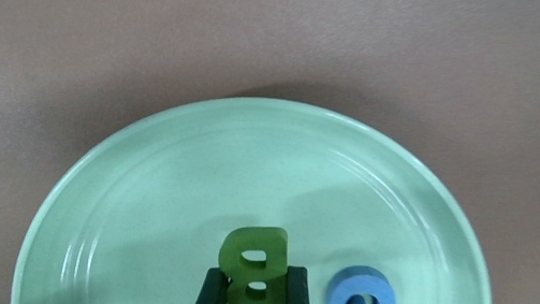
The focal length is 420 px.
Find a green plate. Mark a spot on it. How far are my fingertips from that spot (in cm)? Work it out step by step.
Where the fingertips would meet: pixel (256, 290), depth ≈ 16.4 cm
Green plate: pixel (125, 239), depth ≈ 18.7 cm
Forward = object depth - fingertip depth = 18.7 - 16.4 = 2.3 cm
Right of the fingertips ≈ -6.1 cm
Down from the fingertips ≈ -1.5 cm
Straight-line distance = √(forward² + right² + down²) = √(2.3² + (-6.1)² + (-1.5)²) = 6.7 cm
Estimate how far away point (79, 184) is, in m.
0.17
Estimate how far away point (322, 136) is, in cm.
17.1
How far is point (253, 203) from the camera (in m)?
0.18
